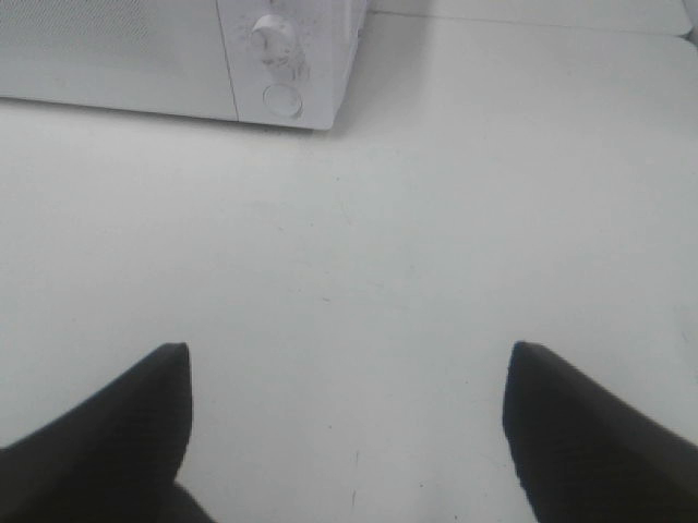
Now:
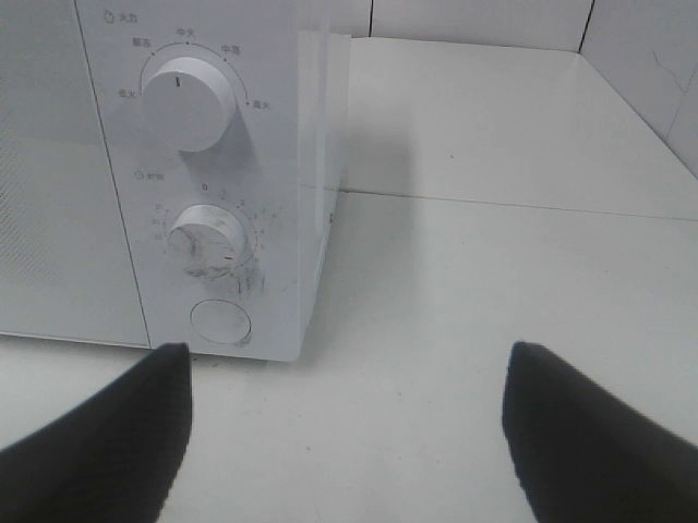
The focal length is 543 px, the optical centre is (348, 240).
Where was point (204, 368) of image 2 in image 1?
[272, 136]
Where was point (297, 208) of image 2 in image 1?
[330, 17]
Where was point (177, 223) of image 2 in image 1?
[255, 27]
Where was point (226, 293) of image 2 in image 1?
[285, 79]
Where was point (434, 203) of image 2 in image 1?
[446, 21]
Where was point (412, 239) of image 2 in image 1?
[423, 51]
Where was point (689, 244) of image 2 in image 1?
[649, 55]
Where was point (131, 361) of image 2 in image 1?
[225, 129]
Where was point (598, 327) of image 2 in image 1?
[550, 114]
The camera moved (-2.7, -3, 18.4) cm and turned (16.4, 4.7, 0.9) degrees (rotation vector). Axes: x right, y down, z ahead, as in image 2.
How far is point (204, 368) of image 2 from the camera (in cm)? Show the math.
Match in image 1: (272, 136)
Lens distortion: small
With the camera's turn undone = (272, 136) rotated by (-16.4, -4.7, -0.9) degrees = (227, 294)
Shift in y = 294 - 368 = -74 px
Pixels from centre = 294 - 240 = 54 px
Depth = (focal length · move down - pixels from centre · move ahead) / shift = (543 · (-3) - 54 · 18.4) / (-74) = (-1629 - 993.6) / (-74) = -2622.6 / (-74) = 35.4 cm
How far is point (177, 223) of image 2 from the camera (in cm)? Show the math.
Match in image 1: (255, 27)
Lens distortion: small
With the camera's turn undone = (255, 27) rotated by (-16.4, -4.7, -0.9) degrees = (214, 192)
Shift in x = 214 - 177 = 37 px
Pixels from centre = 214 - 348 = -134 px
Depth = (focal length · move right - pixels from centre · move ahead) / shift = (543 · (-2.7) - (-134) · 18.4) / 37 = (-1466.1 - (-2465.6)) / 37 = 999.5 / 37 = 27.0 cm
